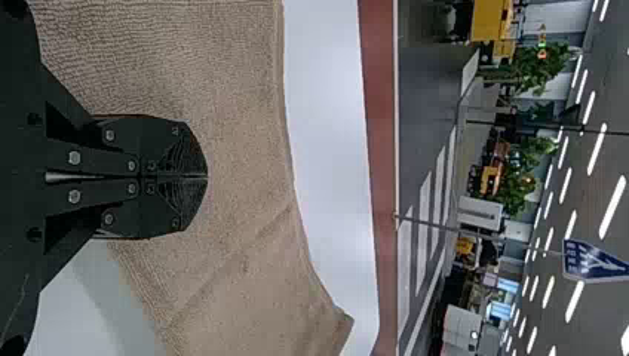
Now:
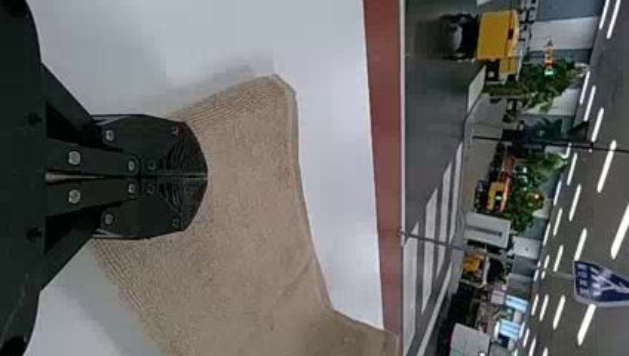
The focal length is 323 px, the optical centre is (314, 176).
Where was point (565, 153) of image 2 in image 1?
[557, 137]
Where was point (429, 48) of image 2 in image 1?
[423, 29]
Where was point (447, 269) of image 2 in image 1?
[441, 250]
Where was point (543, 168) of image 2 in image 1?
[535, 152]
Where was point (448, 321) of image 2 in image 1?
[441, 302]
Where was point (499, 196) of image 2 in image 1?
[491, 180]
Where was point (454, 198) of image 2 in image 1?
[448, 181]
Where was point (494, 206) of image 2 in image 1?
[487, 190]
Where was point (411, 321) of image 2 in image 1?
[406, 302]
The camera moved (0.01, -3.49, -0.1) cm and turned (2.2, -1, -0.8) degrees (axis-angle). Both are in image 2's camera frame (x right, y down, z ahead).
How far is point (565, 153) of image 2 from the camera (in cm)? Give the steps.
Same point in image 1: (557, 137)
Lens distortion: small
Without the rotation = (557, 137) rotated by (-2.2, 1, 0.8) degrees = (565, 153)
Parallax in x = 565 − 565 = 0 px, too small to triangulate
Depth by eye ≈ 1180.6 cm
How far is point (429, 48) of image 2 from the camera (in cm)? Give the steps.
Same point in image 1: (423, 29)
Lens distortion: small
Without the rotation = (423, 29) rotated by (-2.2, 1, 0.8) degrees = (429, 44)
Parallax in y = 44 − 48 = -4 px, too small to triangulate
Depth by eye ≈ 346.1 cm
